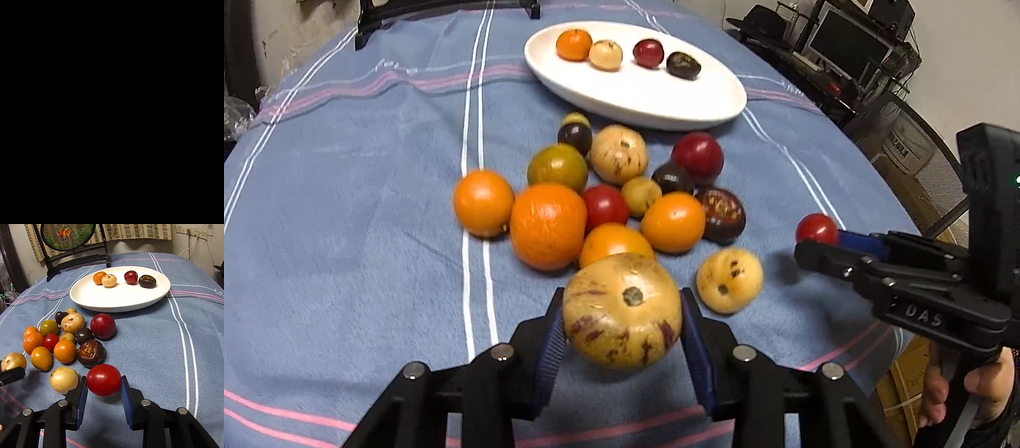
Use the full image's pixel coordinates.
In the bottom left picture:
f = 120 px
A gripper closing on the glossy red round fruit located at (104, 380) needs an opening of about 3.2 cm.
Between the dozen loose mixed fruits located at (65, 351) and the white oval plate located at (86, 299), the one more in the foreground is the dozen loose mixed fruits.
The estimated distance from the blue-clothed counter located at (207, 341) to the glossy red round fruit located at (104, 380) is 18.0 cm.
